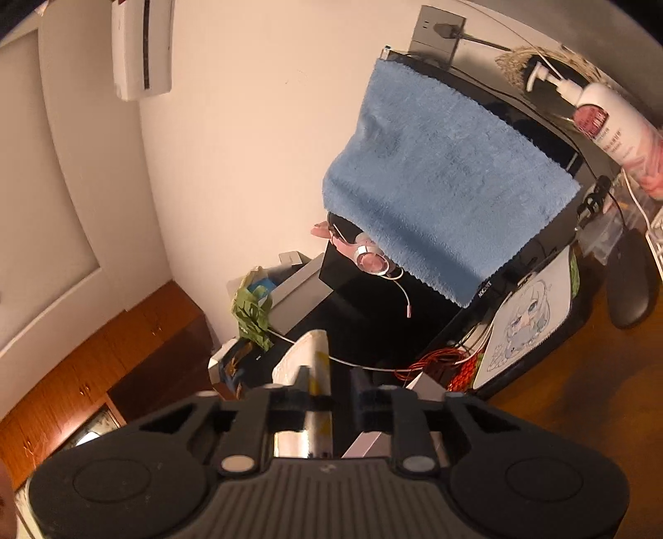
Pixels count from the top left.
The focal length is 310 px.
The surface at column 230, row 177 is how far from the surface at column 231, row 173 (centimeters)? About 1.6 cm, straight-line.
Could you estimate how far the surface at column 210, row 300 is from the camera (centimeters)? It's roughly 188.1 cm from the lens.
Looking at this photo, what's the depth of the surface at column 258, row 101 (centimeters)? Approximately 73.9 cm.
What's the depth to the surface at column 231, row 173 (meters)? Around 1.014 m.
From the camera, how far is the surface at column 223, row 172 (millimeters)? Depth: 1037 mm.
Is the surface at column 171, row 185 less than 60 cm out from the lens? No
